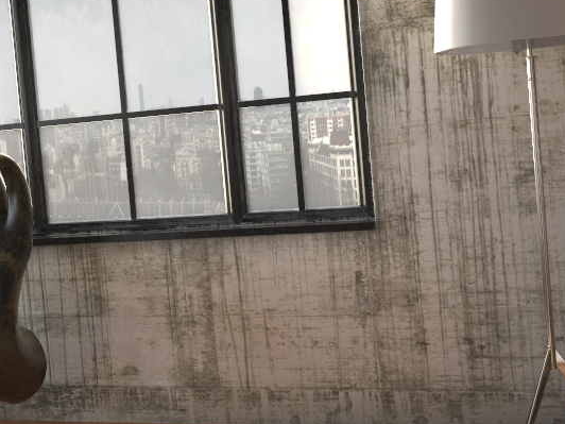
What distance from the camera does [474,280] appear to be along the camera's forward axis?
432 centimetres

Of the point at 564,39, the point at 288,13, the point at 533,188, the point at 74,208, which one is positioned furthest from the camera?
the point at 74,208

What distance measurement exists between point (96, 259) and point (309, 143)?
1250 mm

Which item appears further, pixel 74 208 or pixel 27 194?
pixel 74 208

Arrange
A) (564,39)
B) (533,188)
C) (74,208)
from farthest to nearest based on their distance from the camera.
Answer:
(74,208)
(533,188)
(564,39)

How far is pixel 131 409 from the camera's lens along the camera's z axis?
483 cm

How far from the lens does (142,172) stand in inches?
188

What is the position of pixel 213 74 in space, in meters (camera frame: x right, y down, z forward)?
(-0.34, -0.68, 4.63)

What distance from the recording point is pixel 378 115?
4343 mm

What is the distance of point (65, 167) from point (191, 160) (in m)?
0.71

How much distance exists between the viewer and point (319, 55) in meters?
4.49

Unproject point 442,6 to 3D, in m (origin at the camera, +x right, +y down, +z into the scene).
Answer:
(0.59, -0.76, 3.50)

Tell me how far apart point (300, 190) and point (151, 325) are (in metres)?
1.02

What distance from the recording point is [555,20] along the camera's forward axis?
3.25 metres

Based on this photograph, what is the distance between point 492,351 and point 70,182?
7.41 feet

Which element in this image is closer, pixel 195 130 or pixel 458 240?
pixel 458 240

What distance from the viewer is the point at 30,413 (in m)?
4.98

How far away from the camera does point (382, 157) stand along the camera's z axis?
14.3 feet

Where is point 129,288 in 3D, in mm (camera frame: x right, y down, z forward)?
(-779, 388, 4753)

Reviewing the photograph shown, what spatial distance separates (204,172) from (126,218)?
0.49m

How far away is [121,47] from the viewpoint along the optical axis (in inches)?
186

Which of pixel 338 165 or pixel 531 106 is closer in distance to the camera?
pixel 531 106

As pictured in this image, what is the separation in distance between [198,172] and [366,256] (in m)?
0.95
